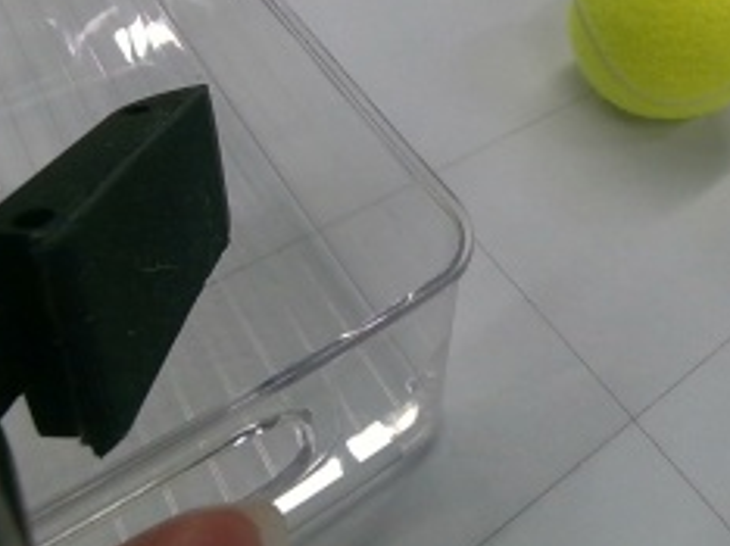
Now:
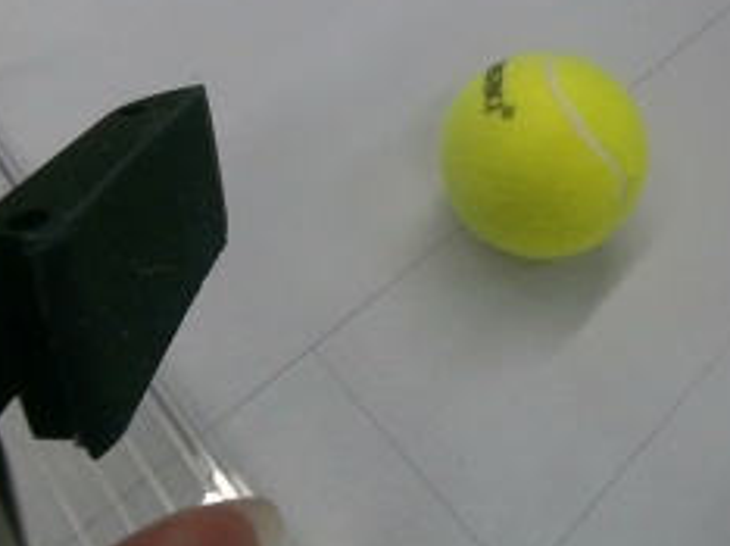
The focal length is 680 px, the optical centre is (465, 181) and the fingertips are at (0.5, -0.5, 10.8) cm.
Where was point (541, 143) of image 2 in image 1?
out of view
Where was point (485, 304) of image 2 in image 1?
[604, 162]
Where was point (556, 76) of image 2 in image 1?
out of view
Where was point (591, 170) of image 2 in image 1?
out of view
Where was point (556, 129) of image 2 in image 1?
out of view
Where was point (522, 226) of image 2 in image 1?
[658, 53]
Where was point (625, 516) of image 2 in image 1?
out of view
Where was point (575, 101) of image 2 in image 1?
out of view
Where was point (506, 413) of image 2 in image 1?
[624, 256]
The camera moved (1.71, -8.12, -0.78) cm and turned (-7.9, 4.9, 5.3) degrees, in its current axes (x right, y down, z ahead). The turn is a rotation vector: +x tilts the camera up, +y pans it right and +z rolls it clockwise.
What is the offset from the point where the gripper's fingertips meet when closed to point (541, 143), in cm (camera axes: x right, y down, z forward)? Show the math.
In image 1: out of view, so can't triangulate
Estimated depth ≈ 19.2 cm
Right of the camera = (x - centre x) · depth / focal length = (541 - 465) · 19.2 / 680 = 2.1 cm
Down from the camera = (y - centre y) · depth / focal length = (143 - 181) · 19.2 / 680 = -1.1 cm
Offset = (right, down, depth) - fingertips = (2.1, -1.1, 19.2) - (0.5, -0.5, 10.8) = (1.6, -0.6, 8.4) cm
Between the fingers? no
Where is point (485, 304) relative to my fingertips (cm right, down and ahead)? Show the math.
In image 1: (604, 162)
Lens distortion: small
Without the rotation = (604, 162) rotated by (7.9, -4.9, -5.3) degrees = (539, 58)
Disparity in y = 58 - 304 = -246 px
Pixels from centre = 58 - 181 = -123 px
Depth = (focal length · move down - pixels from centre · move ahead) / disparity = (680 · (-8.12) - (-123) · (-0.78)) / (-246) = (-5521.6 - 95.94) / (-246) = -5617.54 / (-246) = 22.8 cm
Right of the camera = (x - centre x) · depth / focal length = (485 - 465) · 22.8 / 680 = 0.7 cm
Down from the camera = (y - centre y) · depth / focal length = (304 - 181) · 22.8 / 680 = 4.1 cm
Offset = (right, down, depth) - fingertips = (0.7, 4.1, 22.8) - (0.5, -0.5, 10.8) = (0.2, 4.6, 12.0) cm
Between the fingers? no
